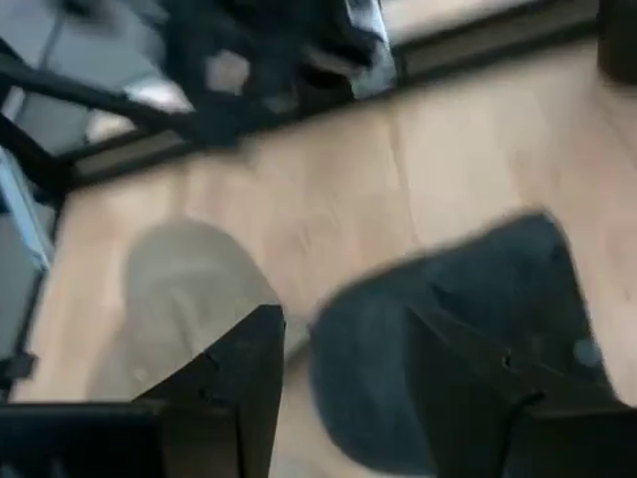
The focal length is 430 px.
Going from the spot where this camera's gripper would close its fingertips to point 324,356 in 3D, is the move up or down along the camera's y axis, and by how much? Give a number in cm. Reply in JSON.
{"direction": "down", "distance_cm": 6.8}

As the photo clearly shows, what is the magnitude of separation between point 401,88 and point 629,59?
0.667 ft

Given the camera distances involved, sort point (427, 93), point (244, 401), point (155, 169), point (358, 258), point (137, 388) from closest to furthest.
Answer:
point (244, 401) < point (137, 388) < point (358, 258) < point (427, 93) < point (155, 169)

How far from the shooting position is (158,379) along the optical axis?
324 mm

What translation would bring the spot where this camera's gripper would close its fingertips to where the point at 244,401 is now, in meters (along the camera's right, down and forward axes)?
(-0.016, 0.004, -0.049)

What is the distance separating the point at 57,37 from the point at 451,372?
349.7cm

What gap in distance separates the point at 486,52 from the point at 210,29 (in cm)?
34.3

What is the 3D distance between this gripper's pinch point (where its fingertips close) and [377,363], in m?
0.206

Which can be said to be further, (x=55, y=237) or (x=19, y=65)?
(x=55, y=237)

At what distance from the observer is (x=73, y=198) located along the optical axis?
0.565 meters

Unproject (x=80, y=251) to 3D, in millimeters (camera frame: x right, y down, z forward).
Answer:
(-290, 15, 506)

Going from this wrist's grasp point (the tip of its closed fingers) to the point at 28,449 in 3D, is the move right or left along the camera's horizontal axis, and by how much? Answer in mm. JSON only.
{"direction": "left", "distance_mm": 29}

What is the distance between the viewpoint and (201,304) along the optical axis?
33.2cm

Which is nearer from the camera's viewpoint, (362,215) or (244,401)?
(244,401)

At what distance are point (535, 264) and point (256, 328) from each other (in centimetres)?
28.6

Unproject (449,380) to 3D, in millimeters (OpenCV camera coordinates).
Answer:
(24, 26, 79)

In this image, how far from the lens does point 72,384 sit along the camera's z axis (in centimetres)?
40.9

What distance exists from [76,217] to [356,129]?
1.233ft

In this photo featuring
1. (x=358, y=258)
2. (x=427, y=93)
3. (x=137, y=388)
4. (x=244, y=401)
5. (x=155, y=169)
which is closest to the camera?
(x=244, y=401)

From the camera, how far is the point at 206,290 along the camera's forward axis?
34.2 cm

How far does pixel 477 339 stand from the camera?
0.082 metres

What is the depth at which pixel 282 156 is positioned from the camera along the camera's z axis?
490mm

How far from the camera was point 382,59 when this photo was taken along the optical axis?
0.904 feet

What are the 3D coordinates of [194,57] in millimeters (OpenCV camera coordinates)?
(-68, -98, 230)

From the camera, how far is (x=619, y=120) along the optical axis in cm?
38.7

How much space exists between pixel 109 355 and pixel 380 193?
0.913ft

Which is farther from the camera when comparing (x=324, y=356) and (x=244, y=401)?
(x=324, y=356)
